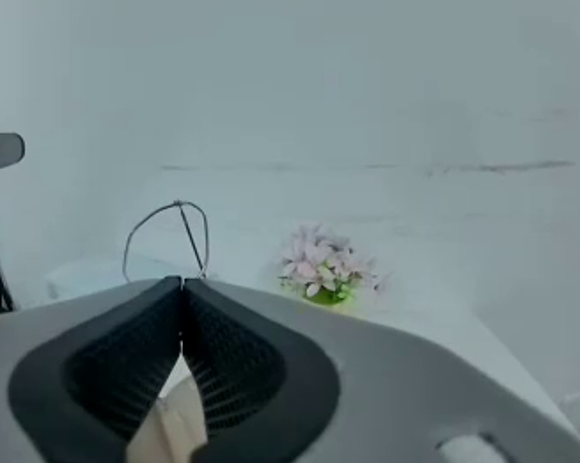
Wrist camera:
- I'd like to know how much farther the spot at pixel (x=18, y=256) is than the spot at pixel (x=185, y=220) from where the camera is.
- 10.4 cm
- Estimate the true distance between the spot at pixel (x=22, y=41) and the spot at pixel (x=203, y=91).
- 90.7 cm
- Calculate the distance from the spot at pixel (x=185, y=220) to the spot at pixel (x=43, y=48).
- 84.6 cm
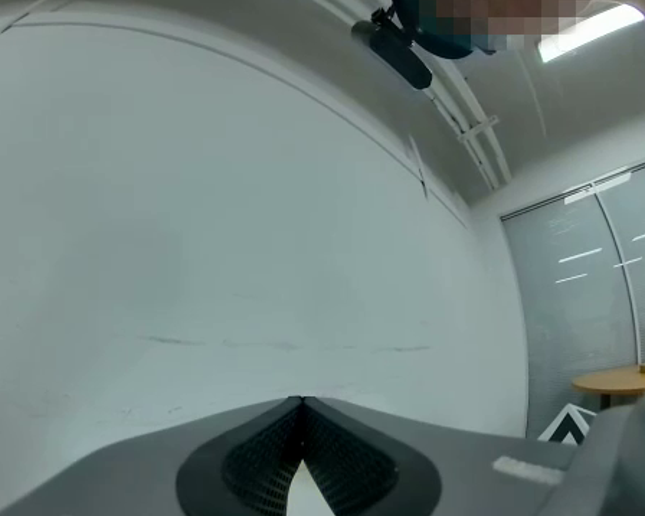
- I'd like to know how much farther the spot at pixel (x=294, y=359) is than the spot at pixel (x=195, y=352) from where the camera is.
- 12.5 cm
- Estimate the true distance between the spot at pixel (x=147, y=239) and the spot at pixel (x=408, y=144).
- 184.8 cm
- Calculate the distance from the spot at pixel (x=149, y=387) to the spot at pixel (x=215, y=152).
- 56.7 cm
